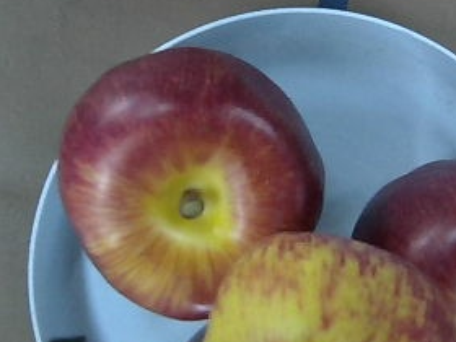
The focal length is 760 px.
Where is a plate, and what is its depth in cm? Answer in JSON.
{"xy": [390, 103], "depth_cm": 26.4}
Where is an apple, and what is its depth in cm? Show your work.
Position in the image: (189, 160)
Edges: (86, 250), (280, 91)
Size in the image = sqrt((280 - 86)^2 + (250 - 91)^2) = 251 px
Real size: about 6.8 cm
Depth = focal length * real size / size in the image = 760 * 6.8 / 251 = 20.6 cm
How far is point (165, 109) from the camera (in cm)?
19.9
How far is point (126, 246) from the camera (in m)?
0.200
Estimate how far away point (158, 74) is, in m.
0.207
